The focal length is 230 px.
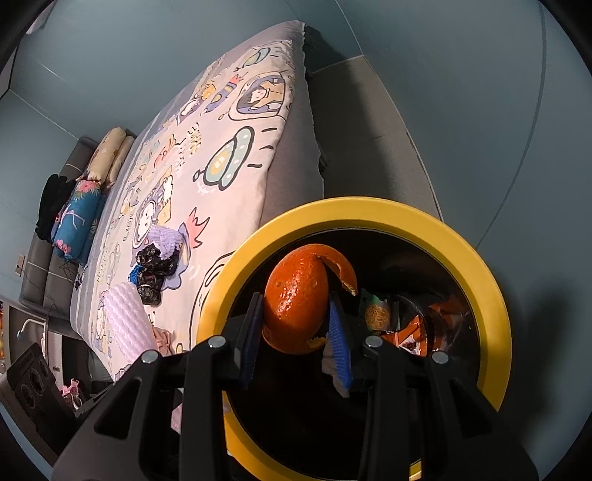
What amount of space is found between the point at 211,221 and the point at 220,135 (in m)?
0.254

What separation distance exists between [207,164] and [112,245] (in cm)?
71.1

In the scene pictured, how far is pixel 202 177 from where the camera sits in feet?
1.489

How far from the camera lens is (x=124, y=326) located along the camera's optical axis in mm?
136

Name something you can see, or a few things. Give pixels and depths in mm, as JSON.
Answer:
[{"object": "orange peel", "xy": [296, 296], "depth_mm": 109}]

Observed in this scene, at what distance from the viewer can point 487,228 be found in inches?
10.57

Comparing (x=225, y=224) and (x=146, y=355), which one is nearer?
(x=146, y=355)

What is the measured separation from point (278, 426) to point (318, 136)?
1098 millimetres

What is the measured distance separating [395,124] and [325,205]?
2.894 ft

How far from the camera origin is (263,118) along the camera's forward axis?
44.8 cm

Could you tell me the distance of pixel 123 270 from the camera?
0.589 m

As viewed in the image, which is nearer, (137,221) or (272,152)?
(272,152)

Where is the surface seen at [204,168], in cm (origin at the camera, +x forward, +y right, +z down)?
(46.7, -20.6, -16.4)

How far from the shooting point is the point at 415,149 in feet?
2.411

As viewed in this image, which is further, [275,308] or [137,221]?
[137,221]

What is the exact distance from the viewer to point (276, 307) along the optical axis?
112 millimetres

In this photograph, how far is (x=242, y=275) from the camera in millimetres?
217

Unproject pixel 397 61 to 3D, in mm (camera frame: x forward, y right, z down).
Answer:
(465, 302, -531)
